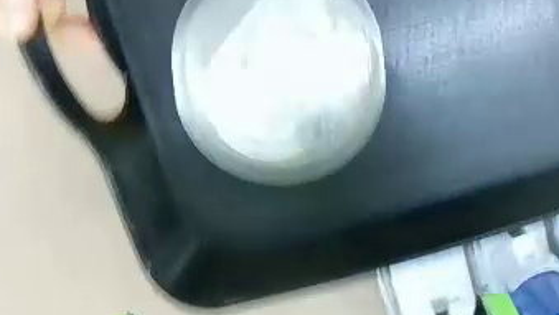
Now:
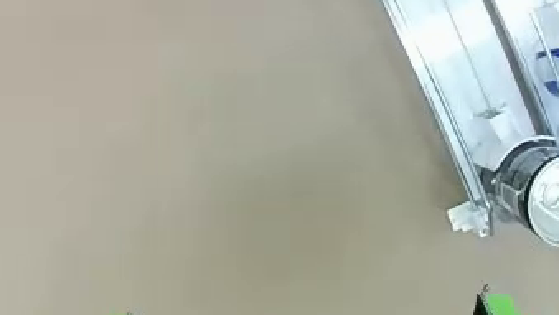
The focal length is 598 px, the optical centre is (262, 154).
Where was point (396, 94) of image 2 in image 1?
[368, 280]
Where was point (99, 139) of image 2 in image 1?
[117, 283]
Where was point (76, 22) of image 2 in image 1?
[98, 188]
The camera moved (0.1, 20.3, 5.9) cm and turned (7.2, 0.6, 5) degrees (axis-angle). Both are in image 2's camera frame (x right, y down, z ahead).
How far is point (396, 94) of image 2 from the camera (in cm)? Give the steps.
In image 1: (368, 280)
Lens distortion: small
With the camera's turn undone = (368, 280) rotated by (-7.2, -0.6, -5) degrees = (379, 351)
Parallax in y = 351 - 94 = 257 px
Pixels from centre = 351 - 154 = 197 px
Depth = (focal length × move down - pixels from centre × move ahead) / parallax = (598 × 20.3 - 197 × 5.9) / 257 = (12139.4 - 1162.3) / 257 = 10977.1 / 257 = 42.7 cm
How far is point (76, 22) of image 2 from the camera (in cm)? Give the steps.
In image 1: (98, 188)
Lens distortion: too large to triangulate
Depth by eye ≈ 43.0 cm
